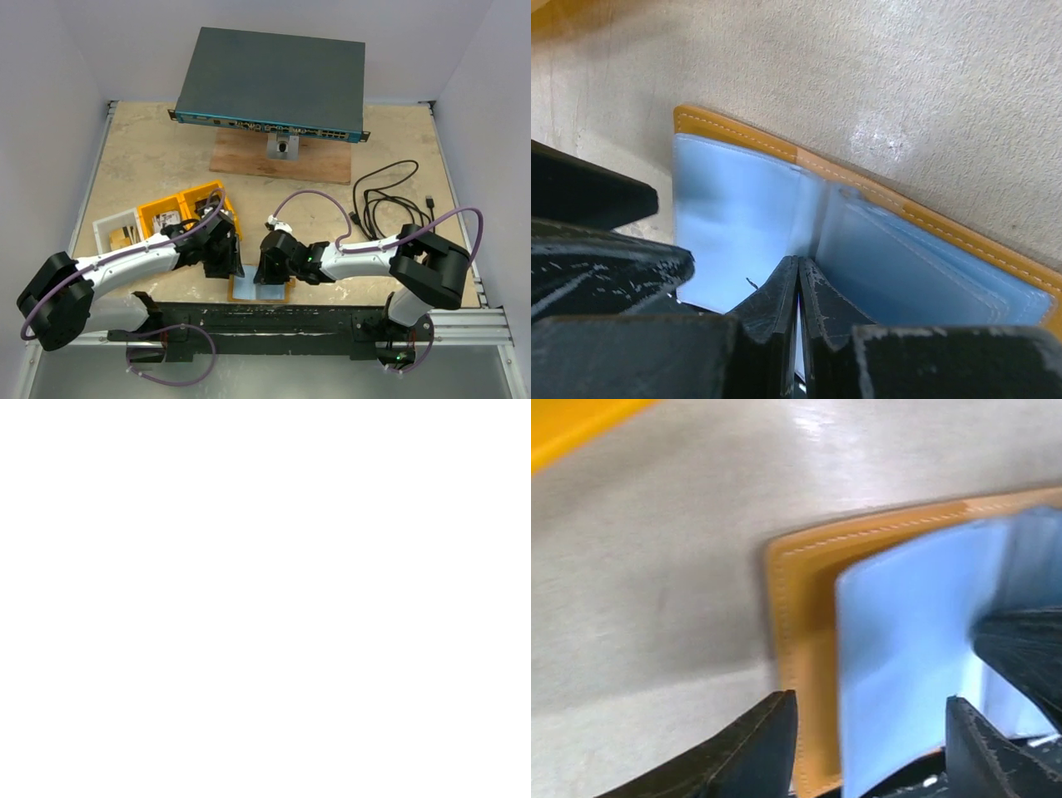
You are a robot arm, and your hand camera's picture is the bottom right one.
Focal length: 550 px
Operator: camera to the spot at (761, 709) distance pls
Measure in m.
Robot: about 0.129 meters
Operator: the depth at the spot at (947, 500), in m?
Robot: about 0.149 meters
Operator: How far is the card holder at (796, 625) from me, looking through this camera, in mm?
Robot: about 158 millimeters
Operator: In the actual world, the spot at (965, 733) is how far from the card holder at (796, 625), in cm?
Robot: about 6.4 centimeters
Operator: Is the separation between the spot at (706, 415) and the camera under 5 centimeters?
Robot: no
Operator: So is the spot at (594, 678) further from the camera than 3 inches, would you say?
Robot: yes
